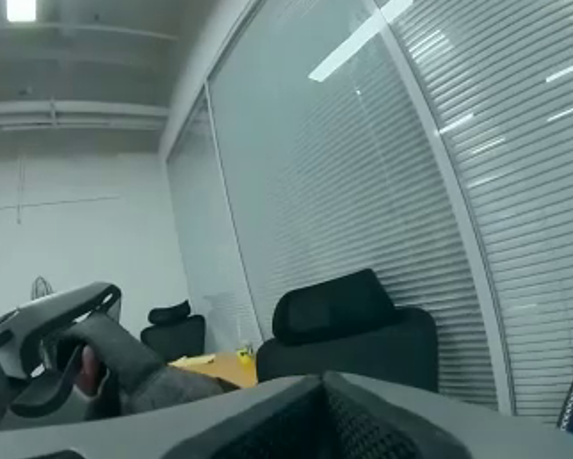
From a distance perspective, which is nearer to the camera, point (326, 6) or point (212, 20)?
point (326, 6)

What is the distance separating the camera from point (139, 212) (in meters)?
2.337

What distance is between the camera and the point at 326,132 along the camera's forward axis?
87.9cm

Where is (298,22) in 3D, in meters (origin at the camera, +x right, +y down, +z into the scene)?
(0.022, -0.829, 0.932)

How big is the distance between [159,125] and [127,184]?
2.003 ft

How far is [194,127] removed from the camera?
5.939 feet

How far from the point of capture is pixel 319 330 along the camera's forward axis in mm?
730

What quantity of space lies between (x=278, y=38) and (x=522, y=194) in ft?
3.622

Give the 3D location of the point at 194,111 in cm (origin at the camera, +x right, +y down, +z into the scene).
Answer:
(-65.1, -82.0, 179.0)

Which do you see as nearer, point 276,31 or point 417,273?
point 417,273

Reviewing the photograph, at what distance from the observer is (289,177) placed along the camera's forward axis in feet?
3.463

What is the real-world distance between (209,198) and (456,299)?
4.841ft

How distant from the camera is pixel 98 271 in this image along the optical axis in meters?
2.059

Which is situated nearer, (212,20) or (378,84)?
(378,84)

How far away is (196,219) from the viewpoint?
6.193ft

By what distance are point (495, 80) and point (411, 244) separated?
45.7cm

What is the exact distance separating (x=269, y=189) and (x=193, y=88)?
1.171m

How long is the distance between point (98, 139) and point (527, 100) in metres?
3.146

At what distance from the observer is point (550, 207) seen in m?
0.392

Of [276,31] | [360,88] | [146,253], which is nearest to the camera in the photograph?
[360,88]

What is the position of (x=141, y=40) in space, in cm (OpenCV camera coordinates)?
(-136.2, -170.6, 207.1)

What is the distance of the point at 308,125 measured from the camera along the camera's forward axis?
37.20 inches

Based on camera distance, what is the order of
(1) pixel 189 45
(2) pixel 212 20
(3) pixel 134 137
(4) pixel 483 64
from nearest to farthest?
(4) pixel 483 64 < (2) pixel 212 20 < (1) pixel 189 45 < (3) pixel 134 137
